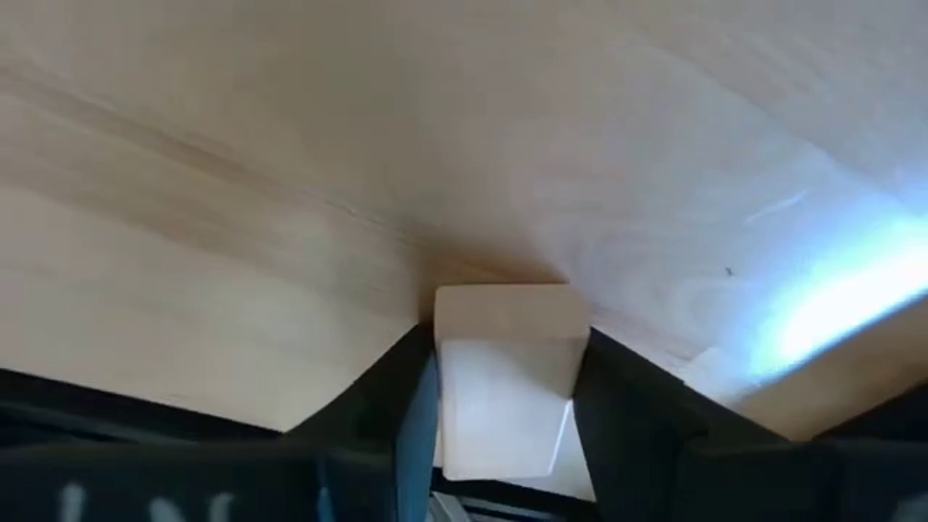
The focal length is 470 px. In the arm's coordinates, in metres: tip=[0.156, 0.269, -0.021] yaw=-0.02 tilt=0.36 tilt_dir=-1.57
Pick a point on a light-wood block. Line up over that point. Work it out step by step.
Light-wood block: at (508, 369)
Spot straight below the gripper: (508, 337)
Error right in the image ≈ -0.002 m
Error up in the image ≈ 0.010 m (as if seen from straight overhead; perspective puts the point's pixel below the landing spot)
Image right, in the arm's axes = (cos(yaw), sin(yaw)) = (cos(-0.02), sin(-0.02)) = (1.000, -0.020)
Image up, in the arm's axes = (-sin(yaw), cos(yaw)) = (0.020, 1.000)
Move = error right * image right + error up * image up = -0.002 * (1.000, -0.020) + 0.010 * (0.020, 1.000) = (-0.002, 0.010) m
Goal = tip + move = (0.156, 0.269) + (-0.002, 0.010) = (0.154, 0.279) m
Length of the move = sqrt((-0.002)^2 + 0.010^2) = 0.010 m
Lined up already (within 0.02 m)? 0.010 < 0.02, so yes
